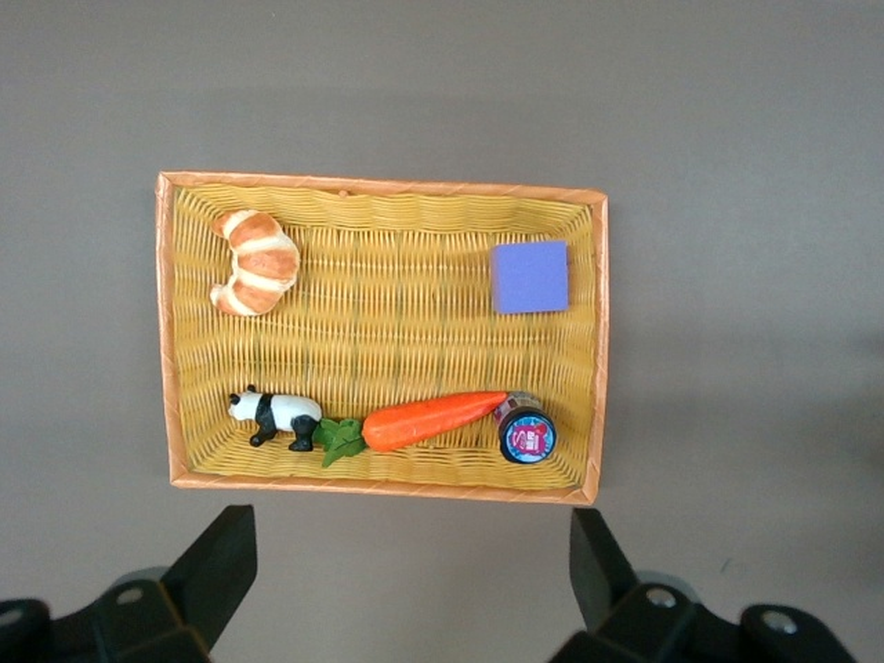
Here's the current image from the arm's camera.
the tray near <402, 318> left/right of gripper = Left
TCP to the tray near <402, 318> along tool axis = 37.3 cm
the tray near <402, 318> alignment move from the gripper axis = 3.4 cm to the left / 4.9 cm up
